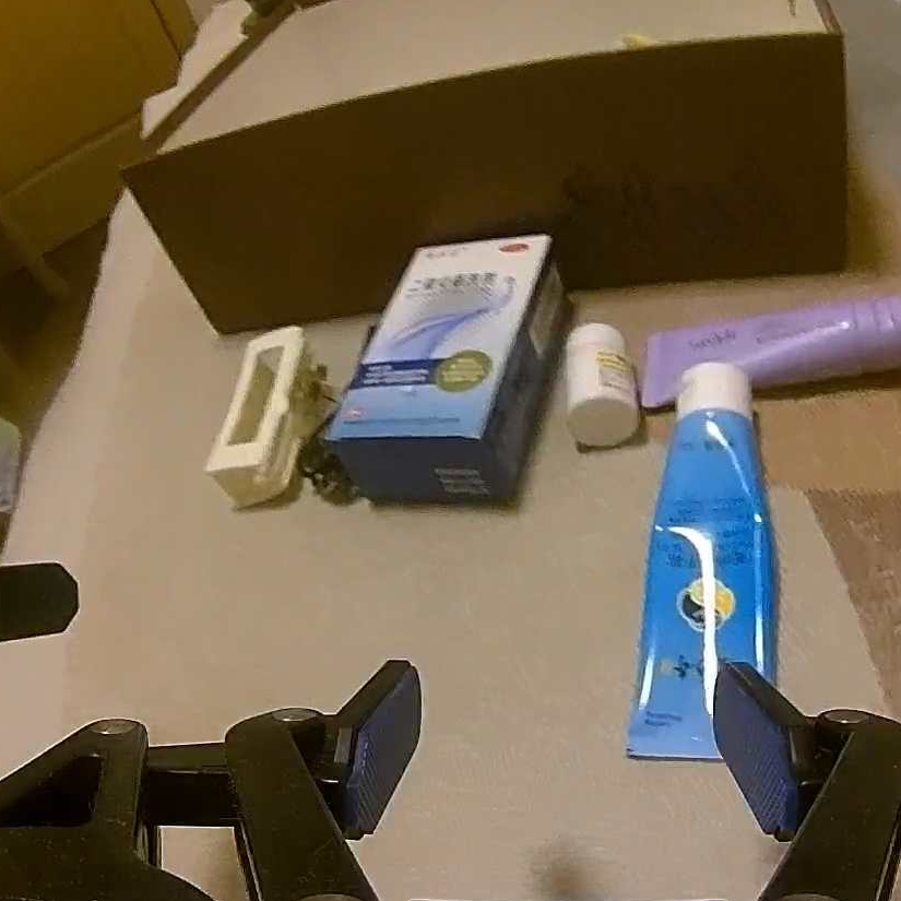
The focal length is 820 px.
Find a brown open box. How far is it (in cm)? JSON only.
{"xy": [524, 188], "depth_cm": 33.7}
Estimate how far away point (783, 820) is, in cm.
9.2
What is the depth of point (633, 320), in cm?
36.1
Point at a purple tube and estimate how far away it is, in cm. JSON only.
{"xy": [787, 344], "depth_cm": 30.2}
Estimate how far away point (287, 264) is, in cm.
38.6
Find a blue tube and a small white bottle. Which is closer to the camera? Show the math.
Blue tube: at (704, 557), depth ≈ 26.3 cm
Small white bottle: at (601, 382), depth ≈ 30.2 cm
Compare the depths: 26.3 < 30.2
Closer: blue tube
